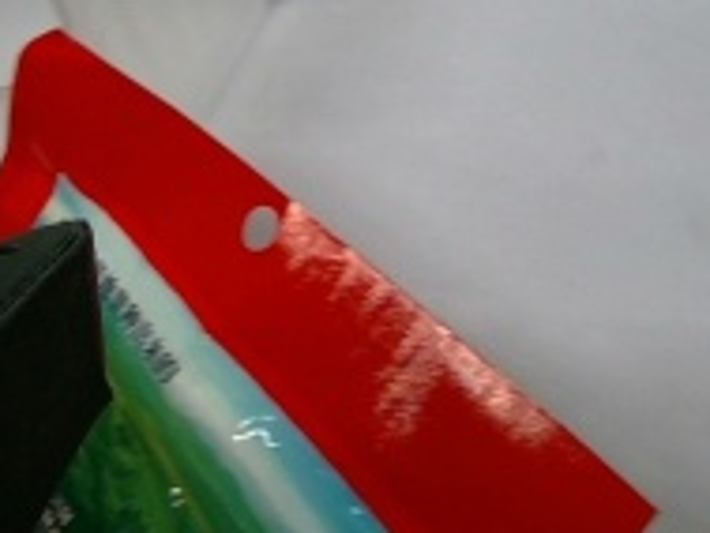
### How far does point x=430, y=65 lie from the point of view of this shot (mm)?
229 mm.

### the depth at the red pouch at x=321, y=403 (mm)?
129 mm.

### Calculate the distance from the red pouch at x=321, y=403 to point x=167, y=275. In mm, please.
45 mm.

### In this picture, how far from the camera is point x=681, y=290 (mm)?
162 mm.

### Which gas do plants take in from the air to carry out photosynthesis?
Plants take in carbon dioxide for photosynthesis.

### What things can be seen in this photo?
A shiny packet with a printed picture on it, a dark object at the left edge, and a pale surface behind them.

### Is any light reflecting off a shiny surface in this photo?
Yes, there are bright glints of reflected light.

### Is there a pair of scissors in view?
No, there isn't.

